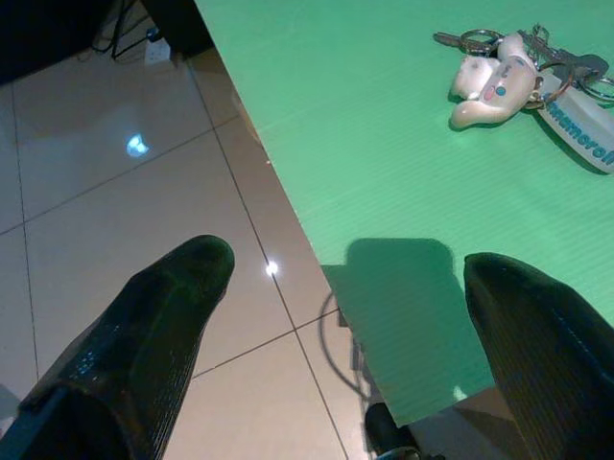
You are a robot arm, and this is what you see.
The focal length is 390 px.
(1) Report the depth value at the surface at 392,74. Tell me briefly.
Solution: About 20.6cm from the camera.
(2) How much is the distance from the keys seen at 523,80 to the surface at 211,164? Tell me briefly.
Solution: Best guess: 76.9cm.
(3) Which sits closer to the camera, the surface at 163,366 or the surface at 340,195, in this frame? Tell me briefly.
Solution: The surface at 163,366, it seems.
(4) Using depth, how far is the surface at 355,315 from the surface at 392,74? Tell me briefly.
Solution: About 13.0cm, straight-line.
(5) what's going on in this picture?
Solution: two dark gripper fingers are over the edge of a green tabletop that has a bunch of keys with keychains on it, with a shiny tiled floor below.
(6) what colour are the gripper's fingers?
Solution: black or very dark
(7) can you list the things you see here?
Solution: keys, keychains, a tabletop, gripper fingers, floor tiles, cables
